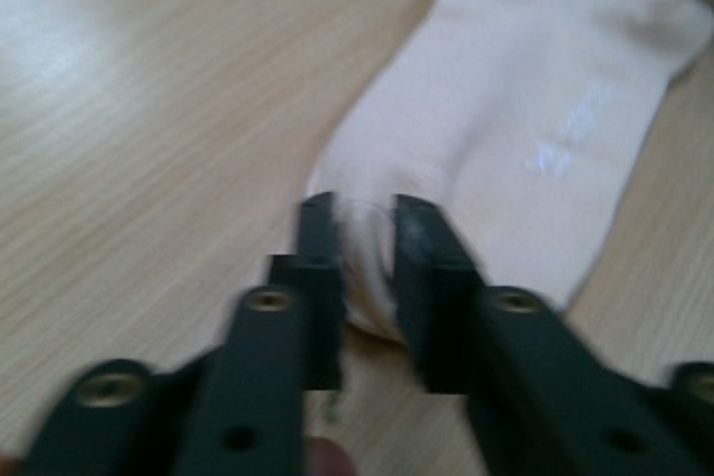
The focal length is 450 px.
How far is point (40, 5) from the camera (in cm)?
17.9
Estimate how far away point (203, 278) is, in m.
0.124
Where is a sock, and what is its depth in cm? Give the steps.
Position in the image: (495, 126)
Opposite edges: (373, 82), (614, 207)
Size in the image = sqrt((614 - 373)**2 + (207 - 82)**2) = 271 px
True size ~ 8.4 cm
Distance from the camera = focal length * true size / size in the image = 450 * 8.4 / 271 = 13.9 cm
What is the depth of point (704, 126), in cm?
16.4
